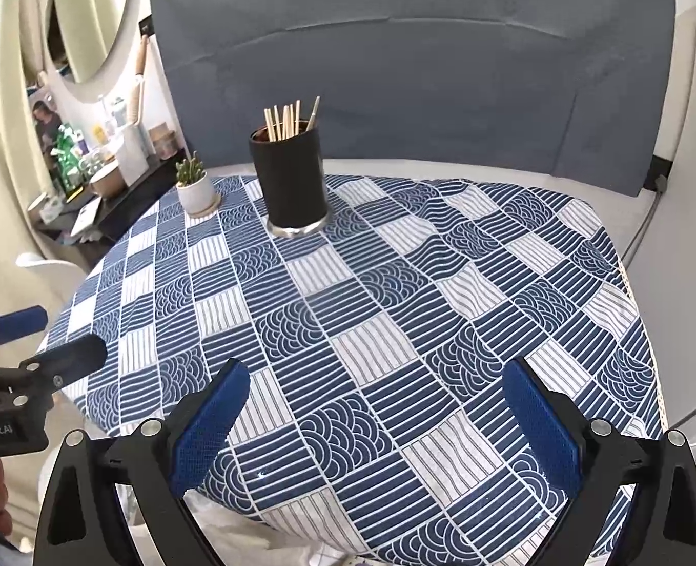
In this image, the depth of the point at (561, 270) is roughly 37.8 cm.
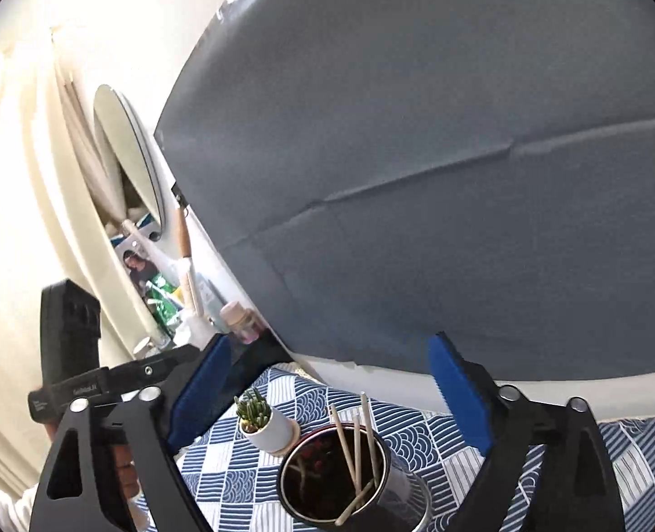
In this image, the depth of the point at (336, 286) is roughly 40.1 cm.
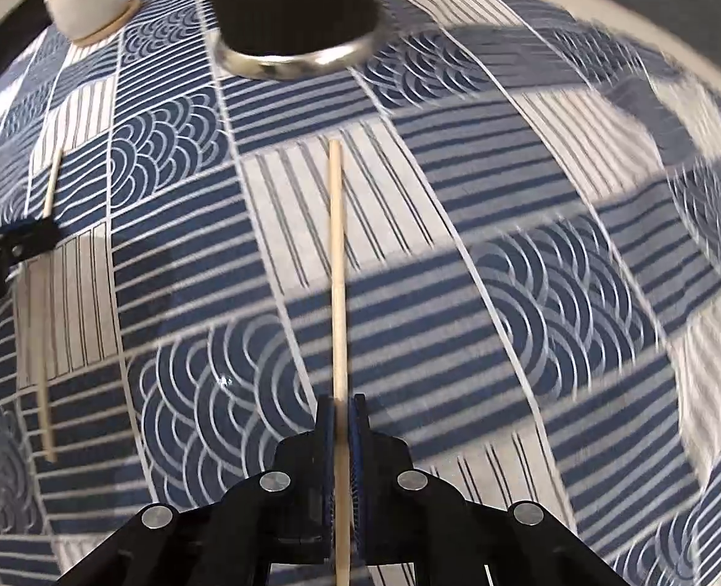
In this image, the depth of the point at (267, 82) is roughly 18.5 cm.
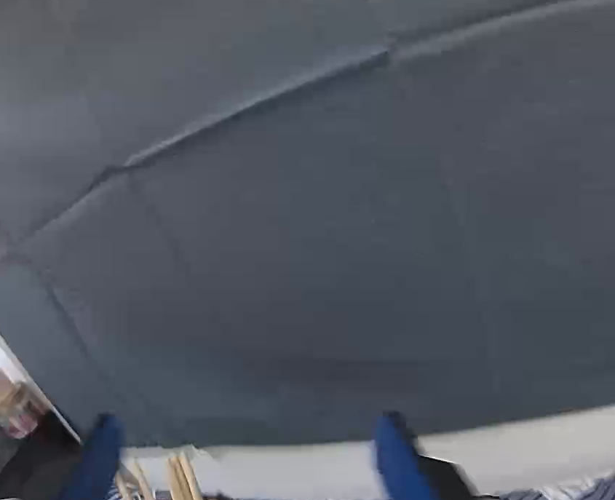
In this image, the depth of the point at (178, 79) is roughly 27.5 cm.
